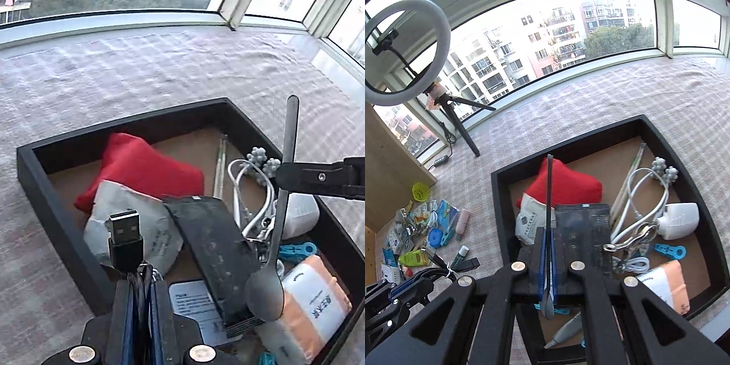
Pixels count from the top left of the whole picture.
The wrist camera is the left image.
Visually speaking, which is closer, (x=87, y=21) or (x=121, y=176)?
(x=121, y=176)

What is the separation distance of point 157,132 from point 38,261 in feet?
0.721

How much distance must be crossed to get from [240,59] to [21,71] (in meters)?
0.498

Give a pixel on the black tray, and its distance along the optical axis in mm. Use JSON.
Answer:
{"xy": [47, 197], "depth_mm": 259}

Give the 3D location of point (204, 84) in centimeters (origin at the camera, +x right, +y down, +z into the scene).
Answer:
(4.3, -17.7, 57.3)

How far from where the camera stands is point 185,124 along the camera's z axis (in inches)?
17.36

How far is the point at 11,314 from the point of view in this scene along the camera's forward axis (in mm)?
228

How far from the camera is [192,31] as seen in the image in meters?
0.730

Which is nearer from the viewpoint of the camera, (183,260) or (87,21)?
(183,260)

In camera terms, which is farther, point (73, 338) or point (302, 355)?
point (302, 355)

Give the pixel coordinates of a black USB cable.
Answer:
[125, 239]

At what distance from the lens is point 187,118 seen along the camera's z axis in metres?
0.435

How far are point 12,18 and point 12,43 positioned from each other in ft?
0.179

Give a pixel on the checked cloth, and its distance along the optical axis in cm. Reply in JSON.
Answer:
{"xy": [1, 101], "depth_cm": 36.8}

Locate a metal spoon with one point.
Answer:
(275, 253)

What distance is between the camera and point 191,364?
0.239 ft

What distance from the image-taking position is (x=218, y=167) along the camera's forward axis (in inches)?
16.96

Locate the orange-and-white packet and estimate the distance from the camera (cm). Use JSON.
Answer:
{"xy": [311, 311], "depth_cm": 29.1}

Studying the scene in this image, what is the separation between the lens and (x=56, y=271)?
0.269m

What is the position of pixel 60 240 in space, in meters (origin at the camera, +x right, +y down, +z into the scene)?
(-0.104, 0.049, 0.260)

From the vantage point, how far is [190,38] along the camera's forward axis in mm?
693

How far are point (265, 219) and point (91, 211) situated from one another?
0.191 meters
